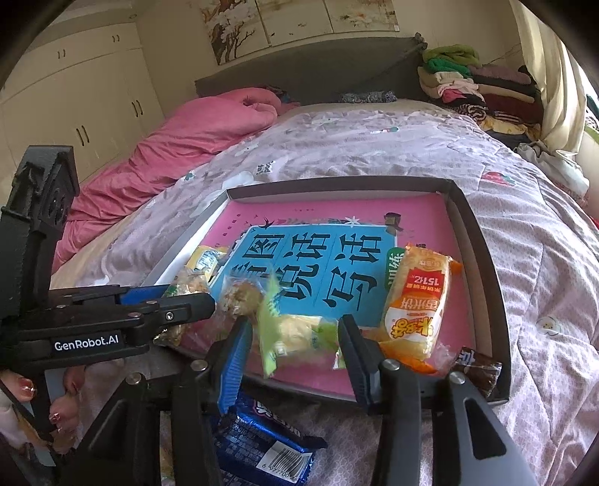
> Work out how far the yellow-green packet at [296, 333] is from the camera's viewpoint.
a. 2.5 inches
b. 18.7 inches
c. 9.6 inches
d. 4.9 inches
d
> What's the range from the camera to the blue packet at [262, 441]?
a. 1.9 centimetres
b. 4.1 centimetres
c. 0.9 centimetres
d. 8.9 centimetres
d
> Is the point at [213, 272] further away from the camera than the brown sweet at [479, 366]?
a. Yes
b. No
a
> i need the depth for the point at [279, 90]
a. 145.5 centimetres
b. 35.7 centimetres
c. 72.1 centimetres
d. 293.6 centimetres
a
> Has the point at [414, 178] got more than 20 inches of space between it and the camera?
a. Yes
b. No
b
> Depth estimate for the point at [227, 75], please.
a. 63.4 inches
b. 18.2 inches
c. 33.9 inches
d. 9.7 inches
a
